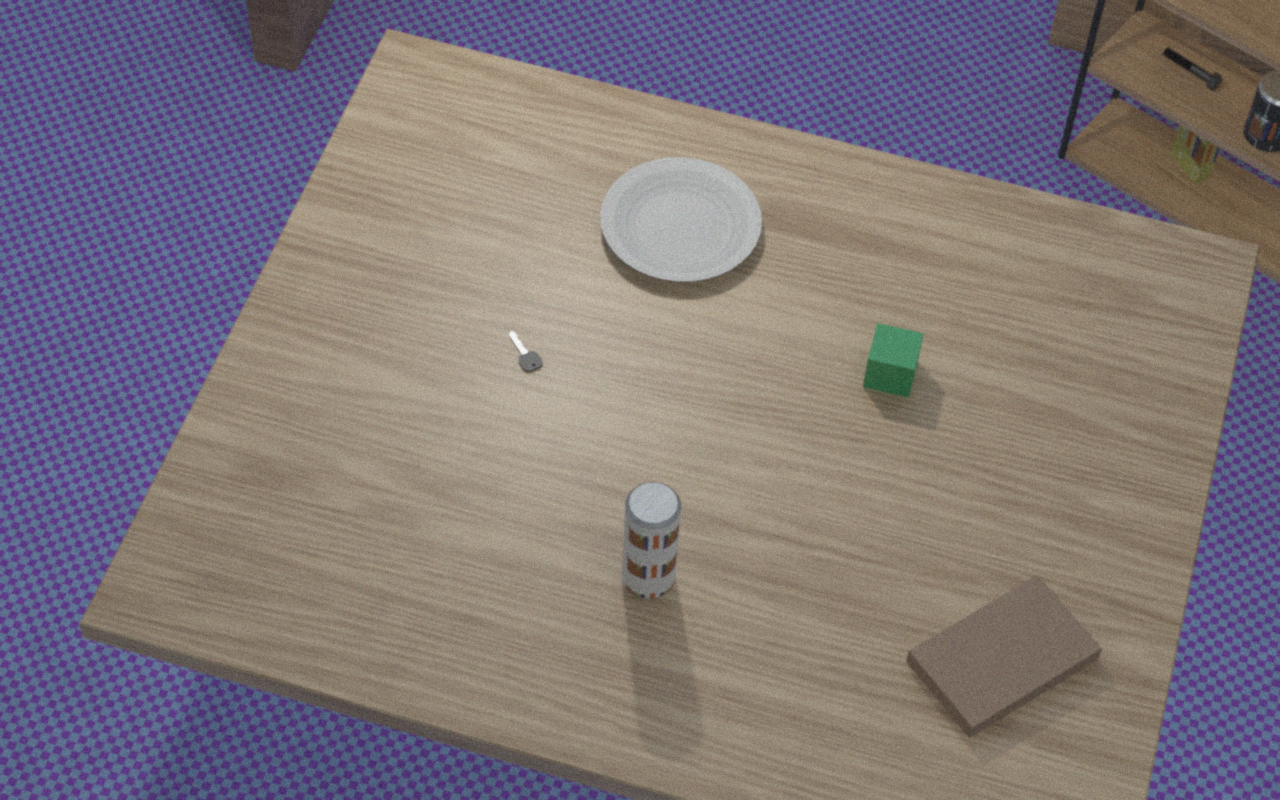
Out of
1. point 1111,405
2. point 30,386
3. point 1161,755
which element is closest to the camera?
point 1111,405

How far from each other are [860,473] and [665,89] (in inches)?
66.51

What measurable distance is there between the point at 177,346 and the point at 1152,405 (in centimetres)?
170.3

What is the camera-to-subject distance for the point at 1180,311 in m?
2.618

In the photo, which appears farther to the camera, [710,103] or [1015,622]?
[710,103]

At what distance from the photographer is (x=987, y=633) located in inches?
92.53

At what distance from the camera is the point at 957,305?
2.613 m

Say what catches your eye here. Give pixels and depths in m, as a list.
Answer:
- can [651,539]: 2.295 m
- block [893,360]: 2.505 m

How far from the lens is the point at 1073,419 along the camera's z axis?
253.0cm

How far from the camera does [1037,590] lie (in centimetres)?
238.1

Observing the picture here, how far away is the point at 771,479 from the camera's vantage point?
8.117 feet

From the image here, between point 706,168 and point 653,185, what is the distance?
6.2 cm

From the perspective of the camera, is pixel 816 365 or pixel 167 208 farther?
pixel 167 208

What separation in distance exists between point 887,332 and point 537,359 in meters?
0.365

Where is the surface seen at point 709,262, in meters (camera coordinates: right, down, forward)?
(0.075, -0.148, 2.625)

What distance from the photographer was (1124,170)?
3.962m

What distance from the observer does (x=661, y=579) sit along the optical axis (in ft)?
7.735

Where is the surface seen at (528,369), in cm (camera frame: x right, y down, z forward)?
(-11.6, -3.2, 254.2)
